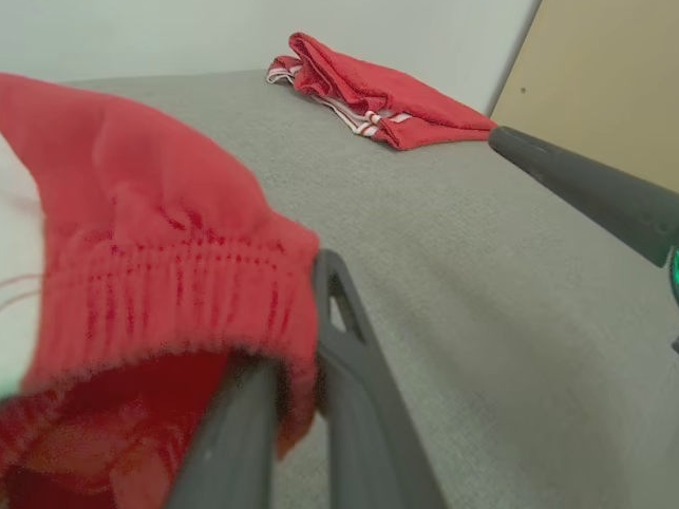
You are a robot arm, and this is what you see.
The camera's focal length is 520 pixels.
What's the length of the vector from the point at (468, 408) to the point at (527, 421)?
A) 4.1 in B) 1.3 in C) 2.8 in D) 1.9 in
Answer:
B)
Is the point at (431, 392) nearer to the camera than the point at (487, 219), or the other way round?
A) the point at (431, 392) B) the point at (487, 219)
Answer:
A)
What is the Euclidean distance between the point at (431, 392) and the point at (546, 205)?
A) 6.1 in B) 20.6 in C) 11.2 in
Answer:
C)
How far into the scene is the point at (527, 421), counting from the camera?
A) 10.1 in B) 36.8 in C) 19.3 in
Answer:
A)
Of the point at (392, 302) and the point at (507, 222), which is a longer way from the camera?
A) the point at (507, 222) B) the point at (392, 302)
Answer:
A)
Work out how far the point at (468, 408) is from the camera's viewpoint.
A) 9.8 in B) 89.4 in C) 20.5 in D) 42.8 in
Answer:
A)
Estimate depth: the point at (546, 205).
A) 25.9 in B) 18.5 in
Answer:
B)
